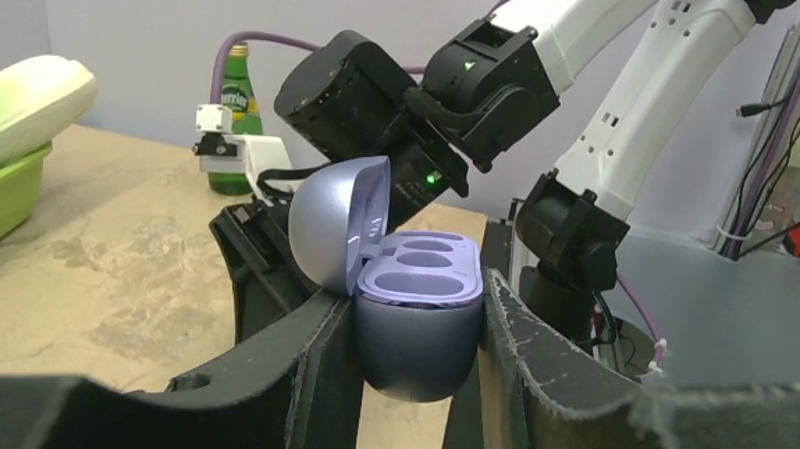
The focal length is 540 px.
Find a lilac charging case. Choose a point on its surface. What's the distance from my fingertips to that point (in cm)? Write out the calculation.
Where the fingertips would meet: at (422, 284), depth ≈ 14.8 cm
Lilac charging case: at (413, 284), depth ≈ 11.6 cm
Ahead = object depth − fingertip depth = 11.6 − 14.8 = -3.2 cm
Right of the fingertips ≈ 0.0 cm
Down from the fingertips ≈ -0.5 cm
Total distance = √(ahead² + right² + down²) = √((-3.2)² + 0.0² + (-0.5)²) = 3.2 cm
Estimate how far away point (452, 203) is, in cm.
81.0
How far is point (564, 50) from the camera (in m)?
0.35
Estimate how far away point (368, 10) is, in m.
0.72
